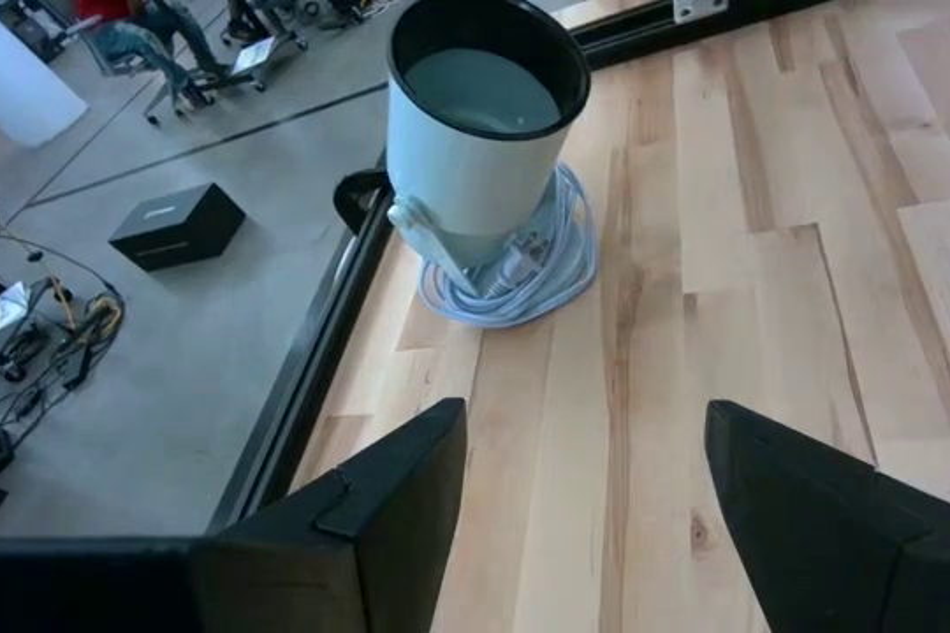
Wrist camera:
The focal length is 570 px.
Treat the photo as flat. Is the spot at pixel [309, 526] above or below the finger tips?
In the photo, the spot at pixel [309, 526] is below the finger tips.

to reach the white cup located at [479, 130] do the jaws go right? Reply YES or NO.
NO.

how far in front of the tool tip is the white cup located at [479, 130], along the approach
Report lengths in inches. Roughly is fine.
Looks like 8 in.

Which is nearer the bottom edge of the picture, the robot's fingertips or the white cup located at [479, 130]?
The robot's fingertips are nearer the bottom of the picture than the white cup located at [479, 130].

